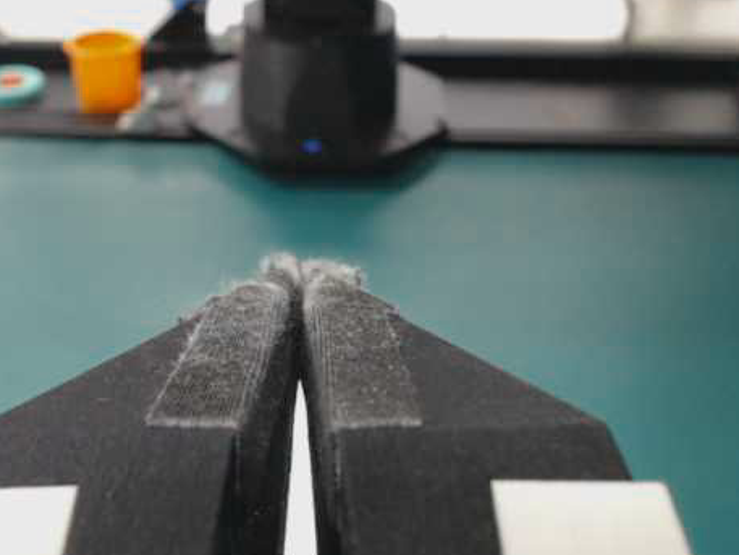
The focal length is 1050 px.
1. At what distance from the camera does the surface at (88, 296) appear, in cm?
63.5 cm
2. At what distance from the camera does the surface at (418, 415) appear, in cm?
9.1 cm
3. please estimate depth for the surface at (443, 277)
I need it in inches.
26.7 in
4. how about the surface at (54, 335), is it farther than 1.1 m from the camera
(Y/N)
N
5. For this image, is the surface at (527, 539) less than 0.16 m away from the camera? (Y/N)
Y
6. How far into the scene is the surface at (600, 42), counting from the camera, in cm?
93.1 cm
